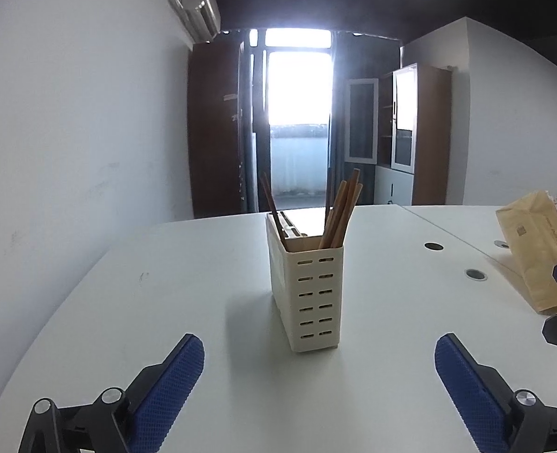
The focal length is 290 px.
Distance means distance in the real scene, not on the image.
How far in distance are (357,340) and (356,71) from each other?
325.4 cm

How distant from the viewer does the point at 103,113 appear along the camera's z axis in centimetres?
89.9

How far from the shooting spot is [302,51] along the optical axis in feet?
9.73

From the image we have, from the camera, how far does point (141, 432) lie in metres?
0.06

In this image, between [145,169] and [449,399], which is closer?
[449,399]

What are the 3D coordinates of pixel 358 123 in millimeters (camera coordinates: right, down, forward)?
(854, -1174, 2989)

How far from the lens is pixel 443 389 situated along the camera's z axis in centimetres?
29.2

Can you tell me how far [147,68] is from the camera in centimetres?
127.1

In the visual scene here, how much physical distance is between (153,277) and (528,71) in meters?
3.29

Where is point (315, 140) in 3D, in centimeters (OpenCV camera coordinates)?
(42.2, -104.0, 334.0)

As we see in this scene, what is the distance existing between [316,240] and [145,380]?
1.077ft

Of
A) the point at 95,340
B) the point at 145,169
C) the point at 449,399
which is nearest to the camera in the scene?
the point at 449,399

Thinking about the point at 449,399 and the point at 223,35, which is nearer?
the point at 449,399

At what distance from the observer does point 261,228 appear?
962mm

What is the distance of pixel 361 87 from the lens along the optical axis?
284.2 cm

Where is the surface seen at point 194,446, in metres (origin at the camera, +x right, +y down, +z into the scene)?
(-0.108, 0.246, 0.249)

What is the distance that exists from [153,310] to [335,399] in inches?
15.45

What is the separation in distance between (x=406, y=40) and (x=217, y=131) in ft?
8.15

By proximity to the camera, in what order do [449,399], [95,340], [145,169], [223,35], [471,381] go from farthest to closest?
[223,35], [145,169], [95,340], [449,399], [471,381]

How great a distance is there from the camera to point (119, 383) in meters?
0.34

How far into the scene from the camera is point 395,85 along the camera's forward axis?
245.1cm

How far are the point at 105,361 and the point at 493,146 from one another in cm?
280.3

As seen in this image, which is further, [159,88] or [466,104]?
[466,104]
